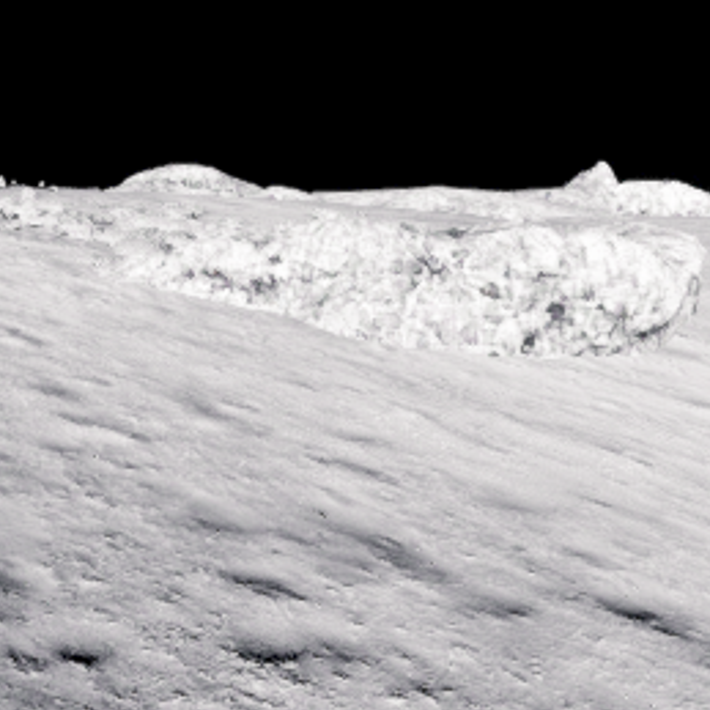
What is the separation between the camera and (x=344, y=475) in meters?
10.9

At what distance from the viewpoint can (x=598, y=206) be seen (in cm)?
4002

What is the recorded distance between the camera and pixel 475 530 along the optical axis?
10341 mm

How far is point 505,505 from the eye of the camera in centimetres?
1131

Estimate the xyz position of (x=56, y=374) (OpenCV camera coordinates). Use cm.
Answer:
(-431, 28, 1221)

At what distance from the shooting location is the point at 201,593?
23.6ft

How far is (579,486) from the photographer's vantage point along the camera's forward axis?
1268 centimetres

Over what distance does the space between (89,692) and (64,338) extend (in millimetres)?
9315

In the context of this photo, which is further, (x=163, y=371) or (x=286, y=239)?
(x=286, y=239)

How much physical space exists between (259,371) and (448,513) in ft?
15.9

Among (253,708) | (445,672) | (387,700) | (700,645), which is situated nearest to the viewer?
(253,708)

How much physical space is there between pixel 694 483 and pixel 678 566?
346 centimetres

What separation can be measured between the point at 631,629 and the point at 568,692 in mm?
1837

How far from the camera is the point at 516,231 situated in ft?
61.4

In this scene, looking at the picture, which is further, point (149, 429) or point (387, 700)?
point (149, 429)

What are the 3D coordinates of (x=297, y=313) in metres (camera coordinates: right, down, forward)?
(-1.28, -0.90, 18.09)

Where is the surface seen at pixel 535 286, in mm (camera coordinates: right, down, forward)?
(3344, -1492, 18444)

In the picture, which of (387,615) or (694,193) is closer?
(387,615)

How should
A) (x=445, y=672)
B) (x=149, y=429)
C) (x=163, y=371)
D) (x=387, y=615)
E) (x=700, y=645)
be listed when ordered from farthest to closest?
(x=163, y=371), (x=149, y=429), (x=700, y=645), (x=387, y=615), (x=445, y=672)

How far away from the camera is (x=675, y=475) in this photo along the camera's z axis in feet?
46.5

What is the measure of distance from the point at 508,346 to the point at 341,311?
10.8 feet

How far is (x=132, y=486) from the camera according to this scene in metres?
9.06

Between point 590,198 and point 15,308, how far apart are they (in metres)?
31.4
